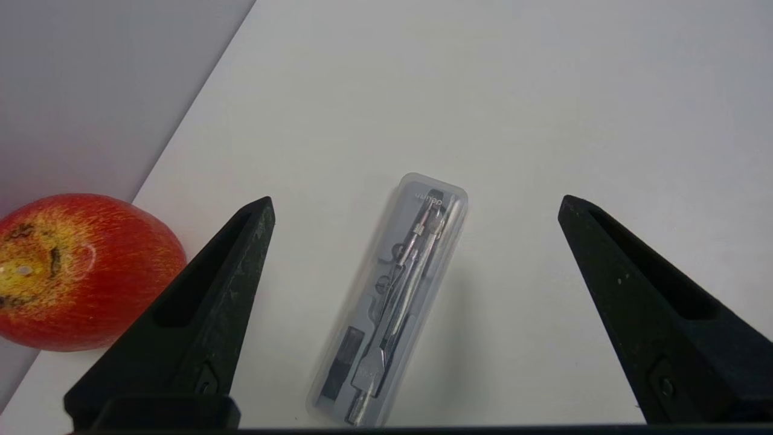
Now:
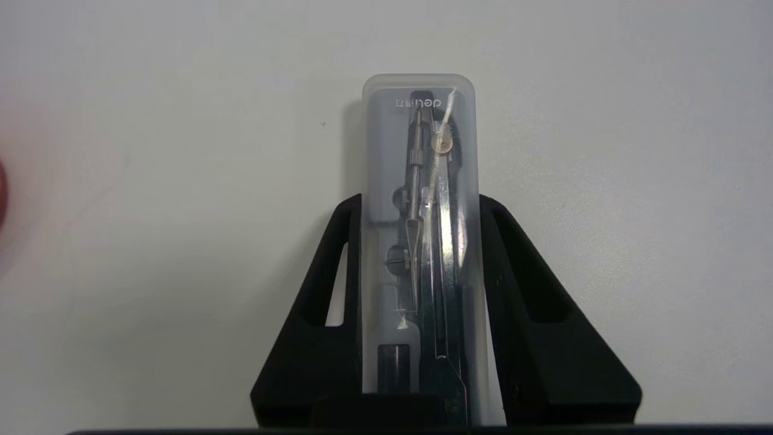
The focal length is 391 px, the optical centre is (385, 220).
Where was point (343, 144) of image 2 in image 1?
[379, 222]
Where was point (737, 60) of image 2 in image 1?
[651, 140]
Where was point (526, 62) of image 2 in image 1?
[498, 156]
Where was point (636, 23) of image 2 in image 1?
[576, 120]
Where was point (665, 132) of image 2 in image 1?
[601, 196]
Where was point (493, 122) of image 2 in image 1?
[477, 200]
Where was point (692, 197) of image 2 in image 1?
hidden
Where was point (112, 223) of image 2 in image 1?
hidden
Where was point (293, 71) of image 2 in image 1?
[345, 176]
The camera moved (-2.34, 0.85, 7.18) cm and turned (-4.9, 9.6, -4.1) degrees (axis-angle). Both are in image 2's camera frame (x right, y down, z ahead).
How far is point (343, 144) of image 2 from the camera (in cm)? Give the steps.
Match in image 1: (379, 222)
Lens distortion: small
Corrected for the turn = (379, 222) rotated by (4.9, -9.6, 4.1) degrees = (314, 185)
Shift in y = 185 - 144 = 41 px
Pixels from centre = 185 - 220 = -35 px
Depth = (focal length × move down - pixels from centre × move ahead) / shift = (391 × 0.85 - (-35) × 7.18) / 41 = (332.35 - (-251.3)) / 41 = 583.65 / 41 = 14.2 cm
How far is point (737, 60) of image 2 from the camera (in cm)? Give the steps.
Match in image 1: (651, 140)
Lens distortion: small
Corrected for the turn = (651, 140) rotated by (4.9, -9.6, 4.1) degrees = (574, 129)
Shift in x = 574 - 737 = -163 px
Pixels from centre = 574 - 385 = 189 px
Depth = (focal length × move right - pixels from centre × move ahead) / shift = (391 × (-2.34) - 189 × 7.18) / (-163) = (-914.94 - 1357.02) / (-163) = -2271.96 / (-163) = 13.9 cm
